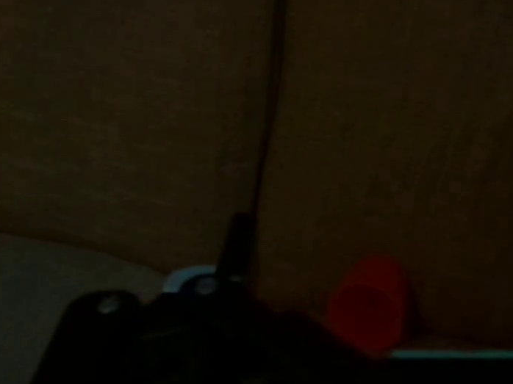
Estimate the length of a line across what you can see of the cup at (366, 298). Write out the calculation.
Physical size ≈ 8.9 cm
Edge pixels: (342, 280), (409, 329)
Size in the image = √((409 − 342)² + (329 − 280)²) = 83 px
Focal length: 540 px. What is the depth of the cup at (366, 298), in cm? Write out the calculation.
Distance = focal length × physical size / size in the image = 540 × 8.9 / 83 = 57.9 cm
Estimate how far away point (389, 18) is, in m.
0.521
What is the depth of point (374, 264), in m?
0.579
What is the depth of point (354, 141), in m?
0.565
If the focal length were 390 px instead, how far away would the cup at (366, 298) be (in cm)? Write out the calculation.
Distance = focal length × physical size / size in the image = 390 × 8.9 / 83 = 41.8 cm
